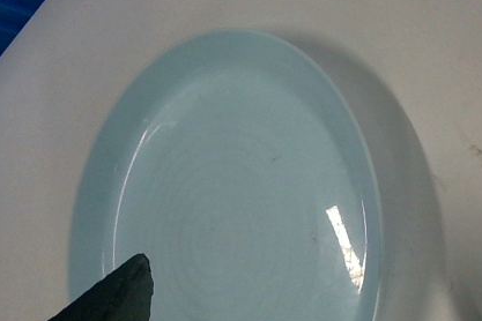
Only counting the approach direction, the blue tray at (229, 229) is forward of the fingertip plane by 3.4in.
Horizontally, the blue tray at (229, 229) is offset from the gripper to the left.
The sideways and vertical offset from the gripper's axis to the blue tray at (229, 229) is 1.7in to the left and 2.2in down.
